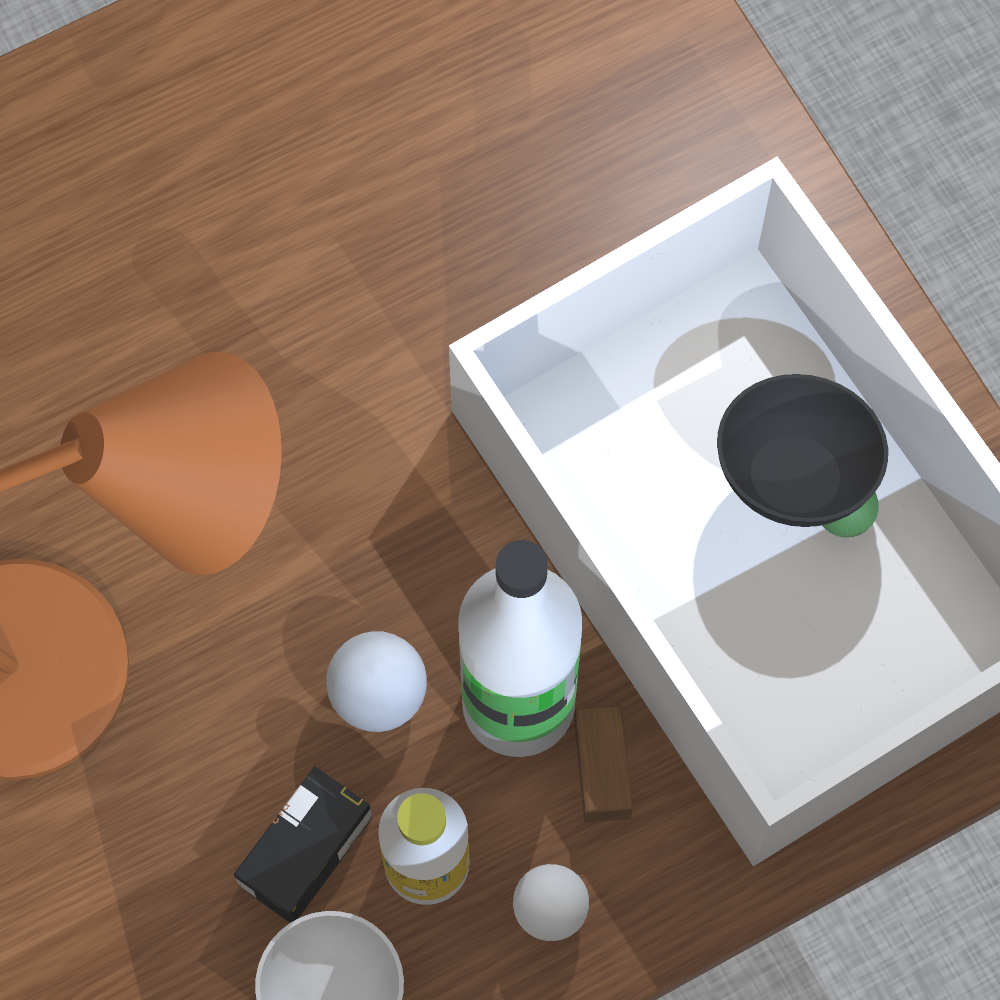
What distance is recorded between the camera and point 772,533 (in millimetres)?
1976

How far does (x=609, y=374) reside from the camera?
201.4cm

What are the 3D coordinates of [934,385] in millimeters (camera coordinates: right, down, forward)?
(285, -75, 1886)

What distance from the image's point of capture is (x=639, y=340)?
79.64 inches

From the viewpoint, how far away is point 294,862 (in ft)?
6.108

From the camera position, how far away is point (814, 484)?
1.943m

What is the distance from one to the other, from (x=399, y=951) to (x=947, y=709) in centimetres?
39.1

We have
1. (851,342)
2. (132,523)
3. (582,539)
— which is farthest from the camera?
(851,342)

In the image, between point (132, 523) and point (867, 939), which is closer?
point (132, 523)

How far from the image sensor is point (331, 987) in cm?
187.2

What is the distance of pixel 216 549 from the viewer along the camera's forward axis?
1.625 m

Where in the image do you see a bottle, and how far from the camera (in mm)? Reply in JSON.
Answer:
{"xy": [424, 845], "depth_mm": 1789}

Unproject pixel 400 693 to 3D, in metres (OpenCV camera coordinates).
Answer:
(-0.065, 0.126, 1.881)

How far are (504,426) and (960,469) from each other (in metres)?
0.305

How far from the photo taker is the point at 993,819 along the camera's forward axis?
286.6 centimetres

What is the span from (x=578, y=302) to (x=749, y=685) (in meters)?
0.282

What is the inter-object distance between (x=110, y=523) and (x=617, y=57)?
0.504 m

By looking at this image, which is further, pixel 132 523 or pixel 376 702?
pixel 376 702
